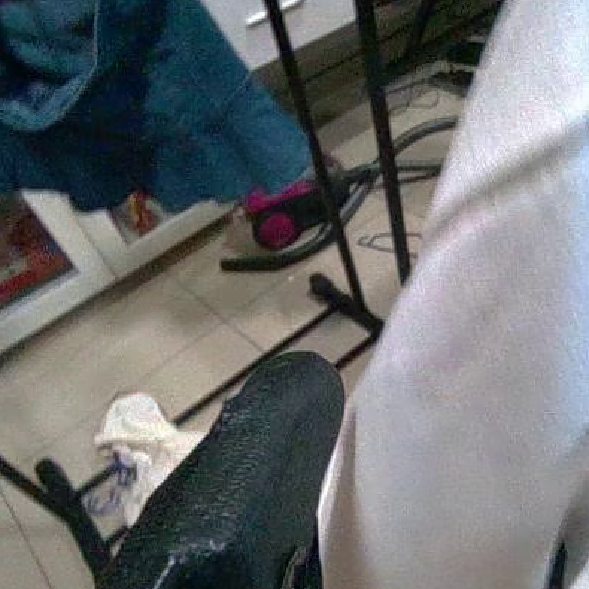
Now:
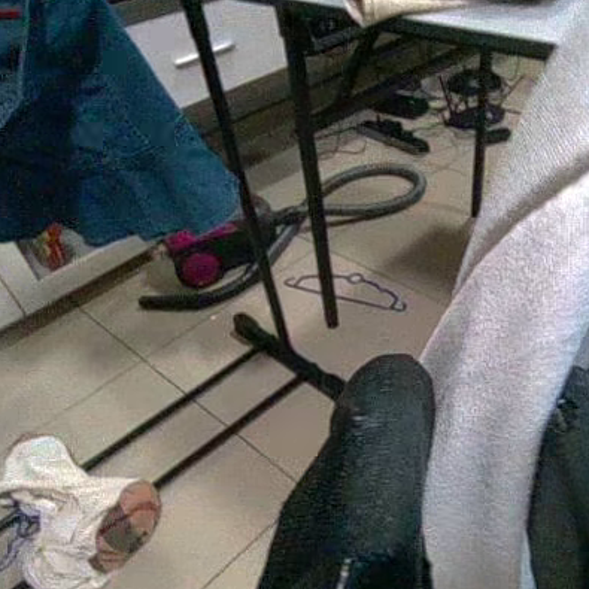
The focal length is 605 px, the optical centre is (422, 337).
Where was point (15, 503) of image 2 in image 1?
[115, 454]
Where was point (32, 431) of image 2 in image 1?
[127, 388]
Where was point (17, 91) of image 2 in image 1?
[93, 60]
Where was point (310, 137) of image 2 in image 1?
[381, 92]
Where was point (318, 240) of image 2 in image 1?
[390, 198]
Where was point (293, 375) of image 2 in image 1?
[367, 333]
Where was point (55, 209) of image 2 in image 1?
[134, 176]
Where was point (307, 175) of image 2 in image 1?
[378, 131]
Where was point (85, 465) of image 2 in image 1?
[176, 420]
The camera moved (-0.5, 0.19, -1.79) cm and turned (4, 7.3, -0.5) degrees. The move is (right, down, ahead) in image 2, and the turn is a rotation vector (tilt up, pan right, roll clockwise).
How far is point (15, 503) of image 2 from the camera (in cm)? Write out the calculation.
Same point in image 1: (115, 454)
Lens distortion: too large to triangulate
Depth by eye ≈ 100.3 cm
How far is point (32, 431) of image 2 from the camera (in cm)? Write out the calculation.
Same point in image 1: (127, 388)
Lens distortion: too large to triangulate
Depth by eye ≈ 114.4 cm
